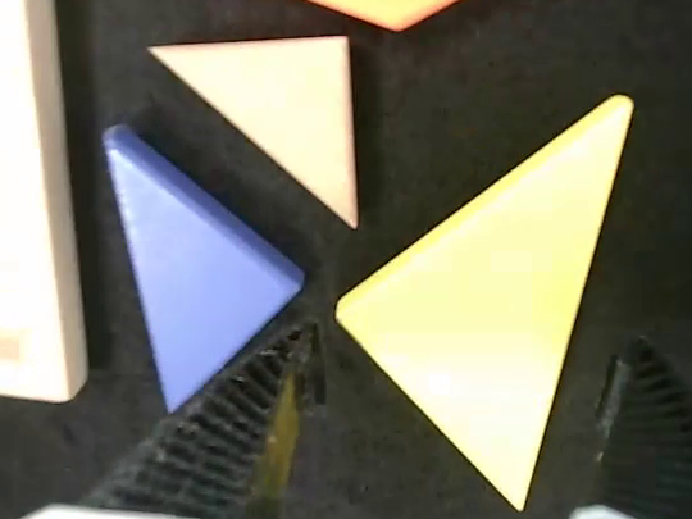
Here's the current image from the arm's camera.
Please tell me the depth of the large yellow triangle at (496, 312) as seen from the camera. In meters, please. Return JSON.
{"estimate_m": 0.12}
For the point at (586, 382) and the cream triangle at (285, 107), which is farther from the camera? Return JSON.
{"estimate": "point at (586, 382)"}
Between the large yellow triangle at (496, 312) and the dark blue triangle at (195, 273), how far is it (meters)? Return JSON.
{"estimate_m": 0.06}
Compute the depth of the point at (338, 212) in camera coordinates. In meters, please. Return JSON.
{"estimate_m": 0.12}
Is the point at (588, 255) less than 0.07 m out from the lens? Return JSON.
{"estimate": false}
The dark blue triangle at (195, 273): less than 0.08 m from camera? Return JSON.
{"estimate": false}
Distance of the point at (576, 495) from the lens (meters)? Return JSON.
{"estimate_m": 0.15}
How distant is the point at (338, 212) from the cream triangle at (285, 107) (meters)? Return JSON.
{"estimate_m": 0.02}
